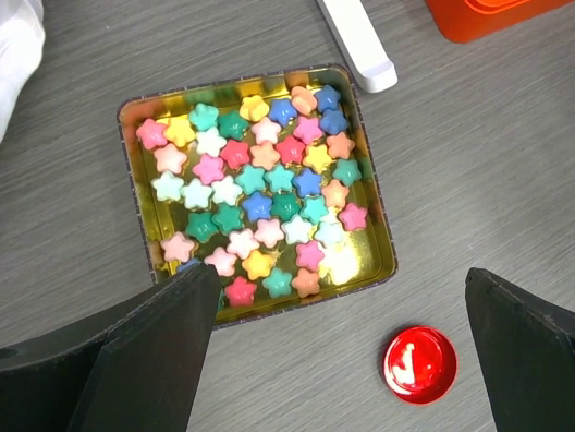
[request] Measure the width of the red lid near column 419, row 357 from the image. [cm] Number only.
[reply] 6.3
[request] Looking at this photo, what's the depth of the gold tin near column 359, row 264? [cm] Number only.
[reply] 35.5
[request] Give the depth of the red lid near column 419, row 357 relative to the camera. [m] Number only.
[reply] 0.366
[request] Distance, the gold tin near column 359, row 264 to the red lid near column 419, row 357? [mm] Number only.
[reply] 97
